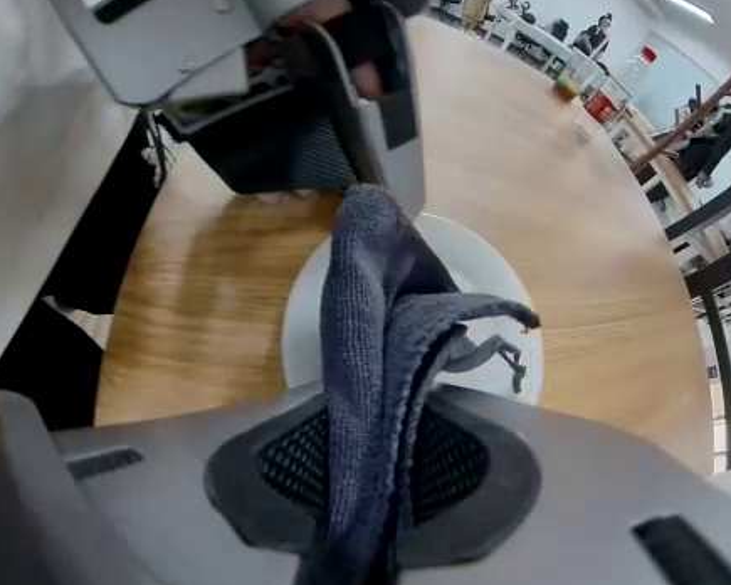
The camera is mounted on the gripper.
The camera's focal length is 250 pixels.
Estimate the real-world distance between pixel (172, 162) and the dark blue cloth @ (375, 316). Give it in m. Tell me briefly. -> Around 0.172 m, point to point.
what is distance of pixel (385, 405) to the camera
Give it in m. Tell me briefly. -> Roughly 0.083 m from the viewpoint.
